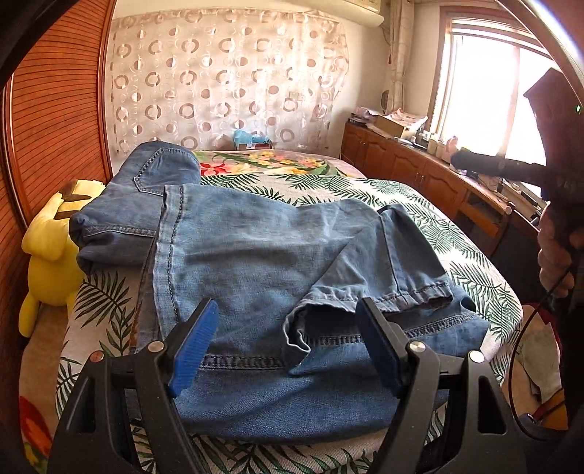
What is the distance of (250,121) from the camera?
184.1 cm

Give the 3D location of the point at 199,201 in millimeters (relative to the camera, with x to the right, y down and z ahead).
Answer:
(-82, -41, 201)

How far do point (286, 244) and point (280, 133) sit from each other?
6.684ft

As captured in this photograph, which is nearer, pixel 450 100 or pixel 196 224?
pixel 196 224

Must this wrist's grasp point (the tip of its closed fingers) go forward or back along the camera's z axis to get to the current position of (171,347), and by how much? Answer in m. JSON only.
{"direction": "back", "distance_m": 0.059}

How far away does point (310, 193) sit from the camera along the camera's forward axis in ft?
1.327

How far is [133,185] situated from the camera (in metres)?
0.284

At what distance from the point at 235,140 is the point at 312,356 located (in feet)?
6.652

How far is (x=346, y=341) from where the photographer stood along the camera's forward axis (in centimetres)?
15.4

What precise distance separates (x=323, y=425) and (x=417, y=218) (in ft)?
1.350

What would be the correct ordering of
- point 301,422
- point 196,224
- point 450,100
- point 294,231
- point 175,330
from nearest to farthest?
point 175,330, point 301,422, point 196,224, point 294,231, point 450,100

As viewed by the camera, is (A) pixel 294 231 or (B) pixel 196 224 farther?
(A) pixel 294 231

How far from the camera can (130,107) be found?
1.356m

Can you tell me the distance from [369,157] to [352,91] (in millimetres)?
762

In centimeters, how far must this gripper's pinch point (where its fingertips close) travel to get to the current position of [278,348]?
4.3

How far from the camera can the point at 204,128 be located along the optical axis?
173.7cm

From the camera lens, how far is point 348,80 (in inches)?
68.80

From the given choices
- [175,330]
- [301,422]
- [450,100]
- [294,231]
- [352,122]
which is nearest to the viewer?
[175,330]

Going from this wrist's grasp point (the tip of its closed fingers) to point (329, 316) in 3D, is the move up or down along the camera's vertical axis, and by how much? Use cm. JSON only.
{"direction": "down", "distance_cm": 2.3}

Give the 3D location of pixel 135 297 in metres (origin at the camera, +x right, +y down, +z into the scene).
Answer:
(-0.154, 0.054, 0.189)

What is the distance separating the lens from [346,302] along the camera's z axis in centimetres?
16.6

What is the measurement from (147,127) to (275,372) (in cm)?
218.9

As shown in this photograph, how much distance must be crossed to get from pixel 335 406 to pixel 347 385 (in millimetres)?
18

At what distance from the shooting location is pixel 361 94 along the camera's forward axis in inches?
73.59

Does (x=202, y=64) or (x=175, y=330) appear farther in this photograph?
(x=202, y=64)

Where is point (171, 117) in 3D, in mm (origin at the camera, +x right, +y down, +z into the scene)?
(-1007, -1119, 1570)

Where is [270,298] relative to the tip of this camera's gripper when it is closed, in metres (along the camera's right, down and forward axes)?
(-0.013, 0.010, 0.052)
